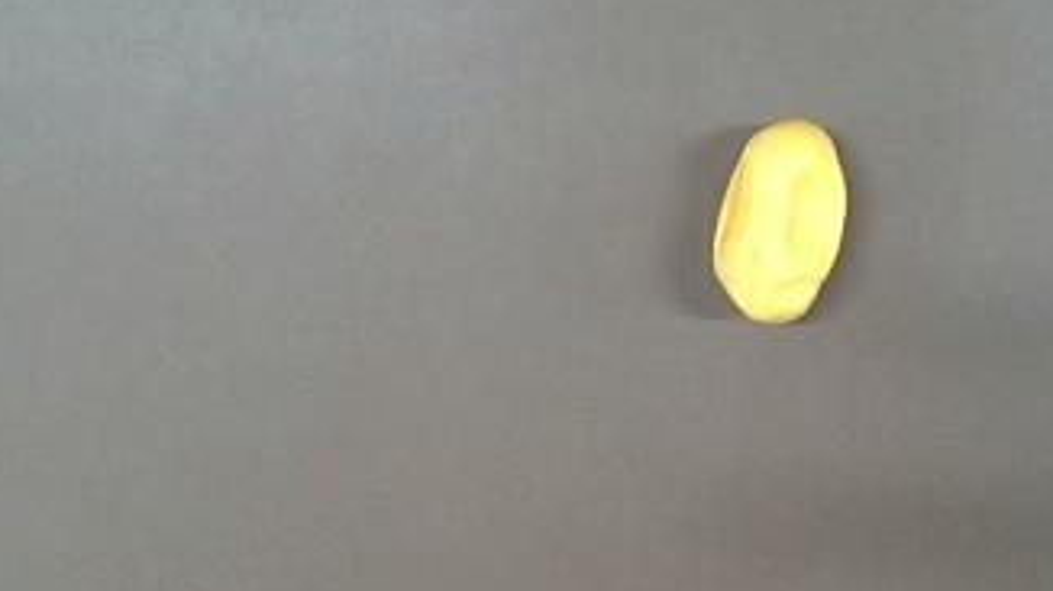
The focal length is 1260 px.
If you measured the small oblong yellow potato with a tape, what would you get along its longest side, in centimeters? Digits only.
9.0

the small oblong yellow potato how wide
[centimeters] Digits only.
5.6

